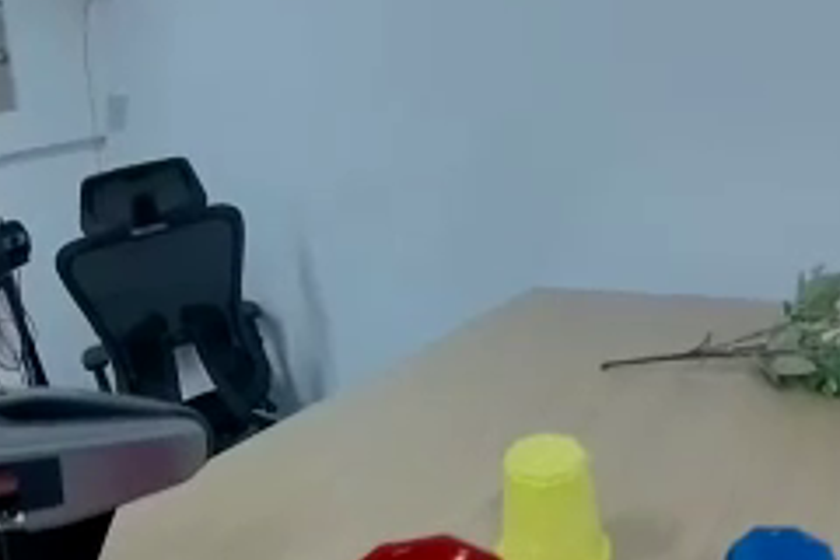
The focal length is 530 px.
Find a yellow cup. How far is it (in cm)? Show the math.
Location: (554, 544)
Edges: (505, 512), (596, 512)
Apparent span = 596 - 505 = 91 px
Actual span ~ 5.4 cm
Distance from the camera = focal length * actual span / apparent span = 530 * 5.4 / 91 = 31.5 cm
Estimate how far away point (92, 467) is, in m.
0.167
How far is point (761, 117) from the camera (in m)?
0.711
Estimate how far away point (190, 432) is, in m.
0.197
